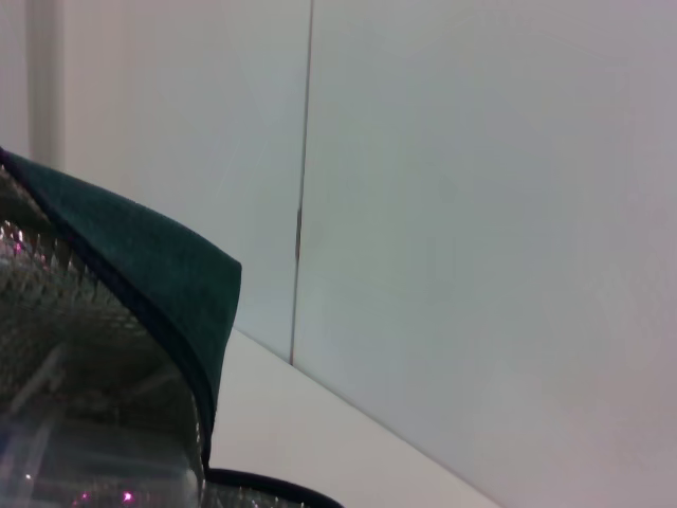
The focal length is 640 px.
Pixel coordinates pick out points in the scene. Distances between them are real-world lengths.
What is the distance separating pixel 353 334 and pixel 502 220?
18.6 cm

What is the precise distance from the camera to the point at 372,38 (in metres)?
0.435

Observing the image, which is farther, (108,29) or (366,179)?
(108,29)

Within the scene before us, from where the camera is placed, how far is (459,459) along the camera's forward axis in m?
0.439

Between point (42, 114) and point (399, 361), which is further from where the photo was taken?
point (42, 114)

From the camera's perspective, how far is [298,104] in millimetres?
524

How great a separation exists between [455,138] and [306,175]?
0.172 metres

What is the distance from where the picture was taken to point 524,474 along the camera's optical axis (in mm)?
395

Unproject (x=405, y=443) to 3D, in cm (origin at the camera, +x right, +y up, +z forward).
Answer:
(4.5, -14.2, 48.3)

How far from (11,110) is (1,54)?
9.2cm

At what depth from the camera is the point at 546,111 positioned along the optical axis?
33.9 cm

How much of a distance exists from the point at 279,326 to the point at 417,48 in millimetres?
308

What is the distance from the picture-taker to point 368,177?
1.531 ft

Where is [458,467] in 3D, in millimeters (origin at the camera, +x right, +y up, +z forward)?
(77, -145, 441)

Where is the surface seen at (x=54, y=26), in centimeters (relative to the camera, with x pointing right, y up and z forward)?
(-44.3, 34.8, 98.4)

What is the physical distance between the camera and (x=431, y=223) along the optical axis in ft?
1.386

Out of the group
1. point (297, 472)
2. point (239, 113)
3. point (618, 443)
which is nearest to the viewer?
point (618, 443)

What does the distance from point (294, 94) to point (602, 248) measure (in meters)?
0.292

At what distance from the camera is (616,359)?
13.09 inches

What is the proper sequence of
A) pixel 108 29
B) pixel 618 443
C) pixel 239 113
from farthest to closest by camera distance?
pixel 108 29 > pixel 239 113 > pixel 618 443

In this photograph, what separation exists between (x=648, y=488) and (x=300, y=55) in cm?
38.1

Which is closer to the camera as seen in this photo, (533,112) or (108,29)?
(533,112)

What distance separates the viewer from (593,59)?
31.3cm
